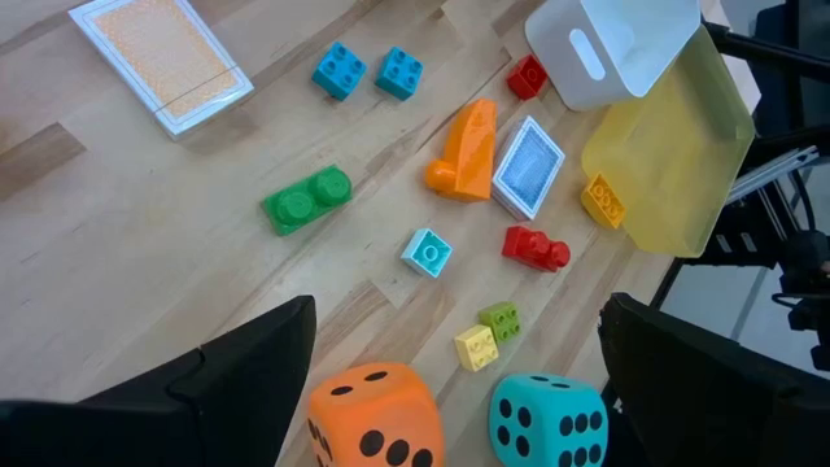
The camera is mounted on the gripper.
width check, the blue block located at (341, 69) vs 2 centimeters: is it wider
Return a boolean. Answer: True
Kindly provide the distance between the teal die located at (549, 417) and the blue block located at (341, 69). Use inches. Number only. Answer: 13.2
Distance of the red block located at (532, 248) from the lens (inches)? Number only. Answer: 16.3
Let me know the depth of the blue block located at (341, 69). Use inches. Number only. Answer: 13.3
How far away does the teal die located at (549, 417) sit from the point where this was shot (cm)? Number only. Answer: 35.5
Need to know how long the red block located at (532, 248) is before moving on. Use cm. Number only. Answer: 6.6
